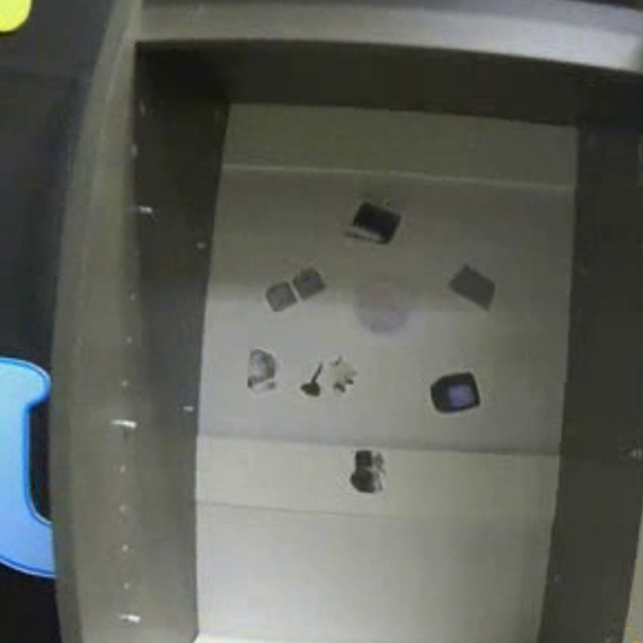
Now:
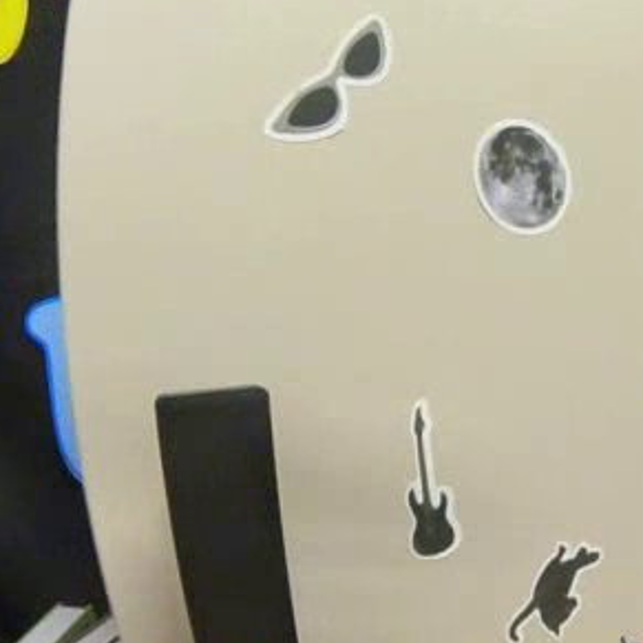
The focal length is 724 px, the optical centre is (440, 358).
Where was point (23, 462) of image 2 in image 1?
out of view
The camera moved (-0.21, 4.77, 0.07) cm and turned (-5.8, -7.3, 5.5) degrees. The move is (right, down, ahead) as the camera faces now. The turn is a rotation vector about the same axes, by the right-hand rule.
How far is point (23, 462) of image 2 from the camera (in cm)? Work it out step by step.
Same point in image 1: out of view, so can't triangulate
Depth ≈ 80.1 cm
